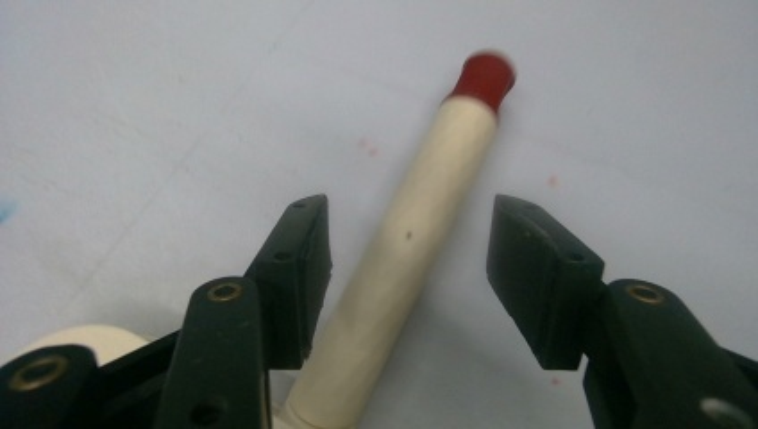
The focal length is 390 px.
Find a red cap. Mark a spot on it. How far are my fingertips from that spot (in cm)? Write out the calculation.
Where the fingertips would meet: pixel (409, 236), depth ≈ 11.2 cm
Red cap: pixel (483, 81), depth ≈ 14.5 cm
Ahead = object depth − fingertip depth = 14.5 − 11.2 = 3.3 cm
Right of the fingertips ≈ 3.1 cm
Down from the fingertips ≈ -5.6 cm
Straight-line distance = √(ahead² + right² + down²) = √(3.3² + 3.1² + (-5.6)²) = 7.2 cm
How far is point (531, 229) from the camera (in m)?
0.082
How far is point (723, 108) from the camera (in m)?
0.167
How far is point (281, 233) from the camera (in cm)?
8.3
